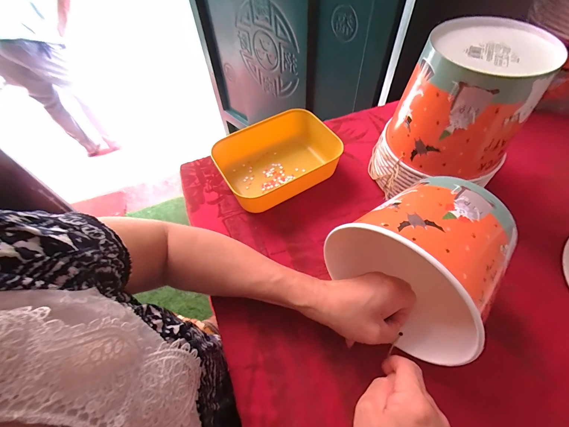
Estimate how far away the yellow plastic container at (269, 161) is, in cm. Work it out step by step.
Edge pixels: (226, 183), (331, 129)
Physical span ≈ 19.5 cm
Apparent span = √((331 - 226)² + (183 - 129)²) = 118 px
Focal length ≈ 270 px
Distance = focal length · physical span / apparent span = 270 · 19.5 / 118 = 44.6 cm
